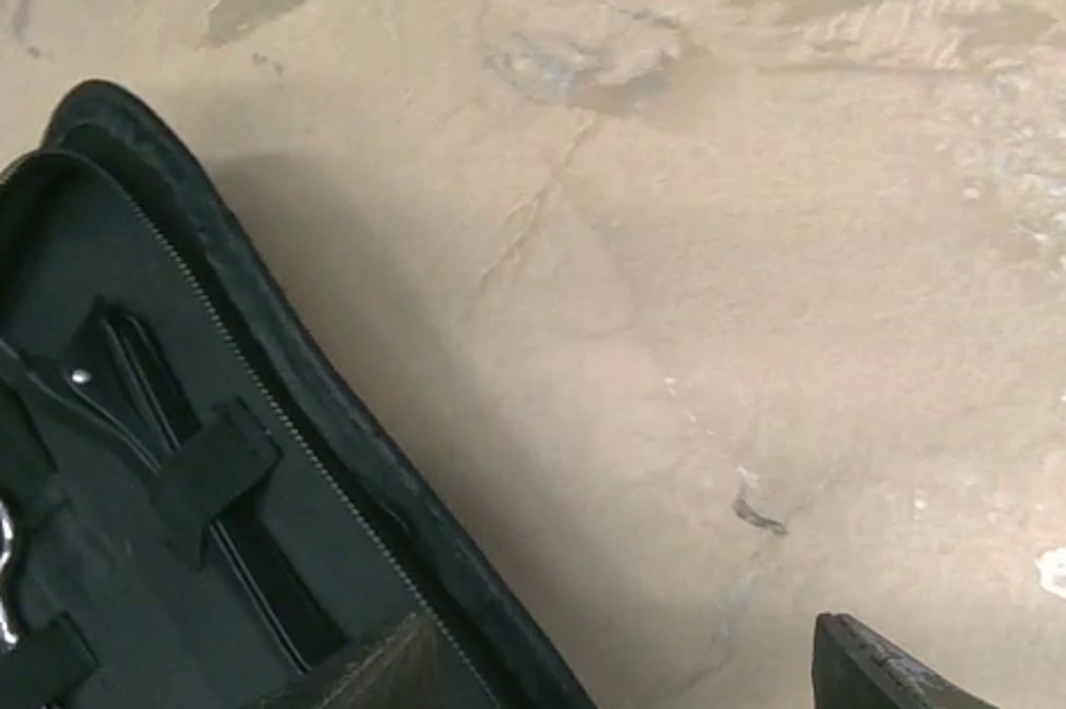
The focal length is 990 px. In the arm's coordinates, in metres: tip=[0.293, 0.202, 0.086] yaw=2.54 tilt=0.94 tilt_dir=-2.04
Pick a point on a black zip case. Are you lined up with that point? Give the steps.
Black zip case: at (117, 407)
Where the gripper would land, going straight down: (682, 628)
Gap right in the picture ≈ -0.120 m
Gap up in the picture ≈ 0.048 m
Picture right, in the arm's axes = (cos(yaw), sin(yaw)) = (cos(2.54), sin(2.54)) = (-0.824, 0.566)
Picture up, in the arm's axes = (-sin(yaw), cos(yaw)) = (-0.566, -0.824)
Move = gap right * picture right + gap up * picture up = -0.120 * (-0.824, 0.566) + 0.048 * (-0.566, -0.824) = (0.072, -0.107) m
New position = tip + move = (0.293, 0.202) + (0.072, -0.107) = (0.365, 0.095) m
Distance to move = sqrt(0.072^2 + (-0.107)^2) = 0.129 m
Lined up (within 0.02 m)? 0.129 >= 0.02, so no
